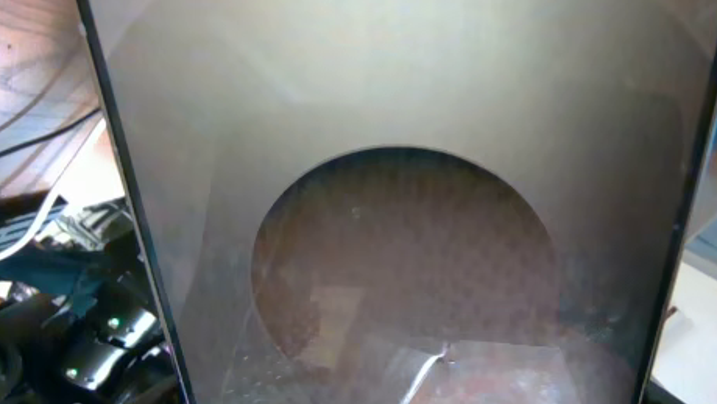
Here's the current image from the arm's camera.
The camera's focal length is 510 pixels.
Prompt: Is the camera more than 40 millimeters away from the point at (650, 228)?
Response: yes

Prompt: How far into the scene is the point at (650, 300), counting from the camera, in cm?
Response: 7.4 centimeters

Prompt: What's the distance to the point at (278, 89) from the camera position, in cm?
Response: 7.0 centimeters

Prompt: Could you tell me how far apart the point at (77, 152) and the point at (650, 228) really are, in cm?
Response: 65.3 centimeters

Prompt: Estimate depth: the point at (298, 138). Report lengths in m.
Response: 0.072 meters

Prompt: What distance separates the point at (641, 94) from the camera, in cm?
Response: 6.4 centimeters

